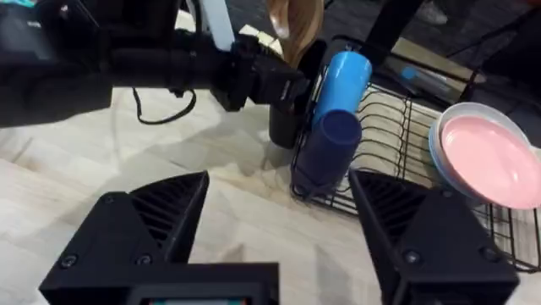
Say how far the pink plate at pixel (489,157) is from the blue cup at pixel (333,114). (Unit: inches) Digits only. 13.3
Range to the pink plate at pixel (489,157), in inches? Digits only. 20.7
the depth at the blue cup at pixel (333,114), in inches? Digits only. 14.7
